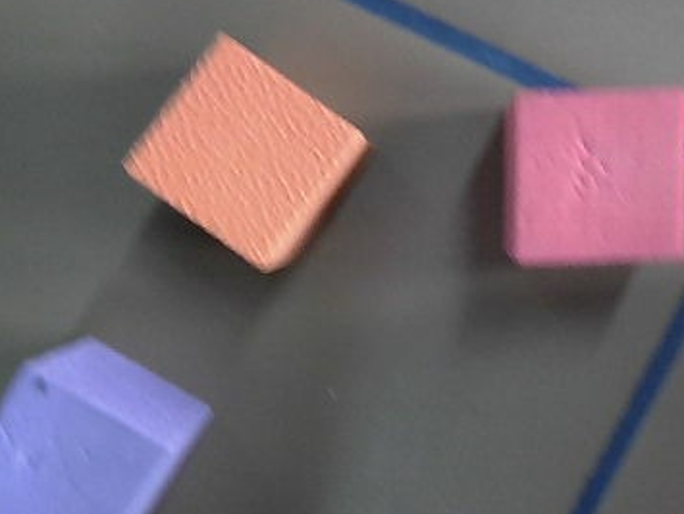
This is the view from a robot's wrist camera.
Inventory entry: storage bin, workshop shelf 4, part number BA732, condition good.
Prompt: How far back from the lens is the spot at pixel (276, 22)? No need to be exact.
Response: 370 millimetres

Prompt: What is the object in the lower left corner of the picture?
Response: A purple-blue block

Prompt: How far from the camera would you say the orange cube at (243, 149) is? No need to be exact.
Response: 315 millimetres

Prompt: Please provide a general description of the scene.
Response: Three coloured blocks, one orange, one pink and one purple-blue, rest apart from one another on a grey surface. Blue lines cross the surface at the top and at the lower right. The pink and purple-blue blocks are partly cut off by the edges of the picture.

Prompt: please estimate depth for the spot at pixel (351, 511)
No need to be exact.
Response: 381 millimetres

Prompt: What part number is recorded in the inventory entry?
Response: BA732

Prompt: What's the 3D distance the orange cube at (243, 149) to the spot at pixel (70, 301)? No need to be exact.
Response: 121 millimetres

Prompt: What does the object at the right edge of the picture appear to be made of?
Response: It appears to be made of a soft, foam-like or clay-like material, although this cannot be confirmed from the image alone.

